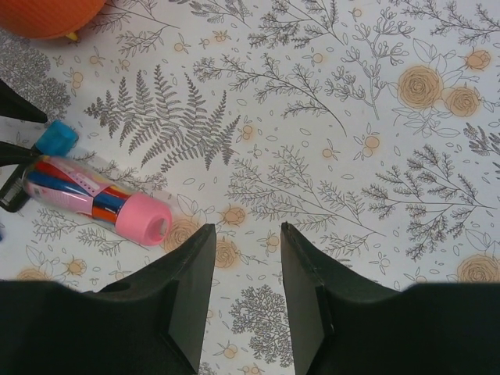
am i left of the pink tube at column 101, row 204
no

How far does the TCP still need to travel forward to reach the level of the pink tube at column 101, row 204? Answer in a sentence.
Depth-wise, along the approach, the pink tube at column 101, row 204 lies in front of the fingers by 8.2 centimeters.

